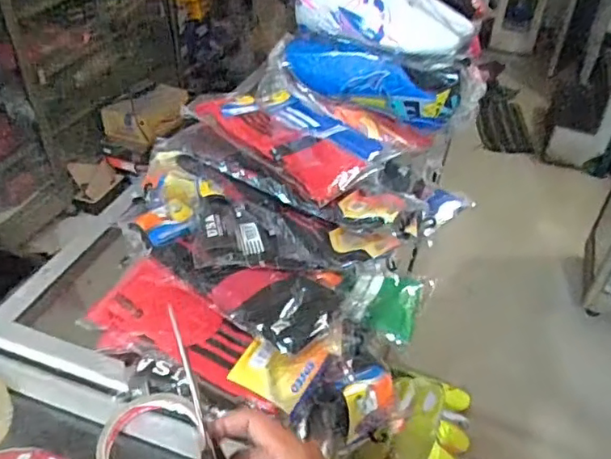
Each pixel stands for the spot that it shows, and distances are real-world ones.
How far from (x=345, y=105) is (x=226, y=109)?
25.8 centimetres

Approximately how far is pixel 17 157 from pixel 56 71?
0.418m

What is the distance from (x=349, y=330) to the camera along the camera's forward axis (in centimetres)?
56.1

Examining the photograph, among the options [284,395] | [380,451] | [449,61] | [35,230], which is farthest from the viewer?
[35,230]

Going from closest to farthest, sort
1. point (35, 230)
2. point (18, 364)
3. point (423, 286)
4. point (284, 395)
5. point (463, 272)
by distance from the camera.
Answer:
point (284, 395), point (18, 364), point (423, 286), point (35, 230), point (463, 272)

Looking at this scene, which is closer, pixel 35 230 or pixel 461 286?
pixel 35 230

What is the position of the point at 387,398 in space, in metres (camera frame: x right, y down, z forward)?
(0.079, 0.163, 0.556)

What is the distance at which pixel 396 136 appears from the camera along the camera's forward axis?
89.3cm

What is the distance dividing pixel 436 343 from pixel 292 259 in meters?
1.953

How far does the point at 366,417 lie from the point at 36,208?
1924 millimetres

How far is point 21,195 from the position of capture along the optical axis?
2.071 metres

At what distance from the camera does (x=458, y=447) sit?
1.424 metres

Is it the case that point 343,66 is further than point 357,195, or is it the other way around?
point 343,66

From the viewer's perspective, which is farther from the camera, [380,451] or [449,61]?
[380,451]

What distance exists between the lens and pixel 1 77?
1.899 metres

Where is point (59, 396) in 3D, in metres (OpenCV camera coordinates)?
(-0.221, 0.150, 0.519)

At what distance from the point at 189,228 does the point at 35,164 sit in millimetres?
1711

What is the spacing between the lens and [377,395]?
1.784ft

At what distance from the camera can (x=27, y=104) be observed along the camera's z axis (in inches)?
79.66

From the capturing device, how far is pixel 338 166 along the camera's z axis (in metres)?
0.659

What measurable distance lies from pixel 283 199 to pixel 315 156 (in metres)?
0.068

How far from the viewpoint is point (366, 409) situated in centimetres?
53.3

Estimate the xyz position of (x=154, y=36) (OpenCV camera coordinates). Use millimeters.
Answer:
(-686, -878, 2630)
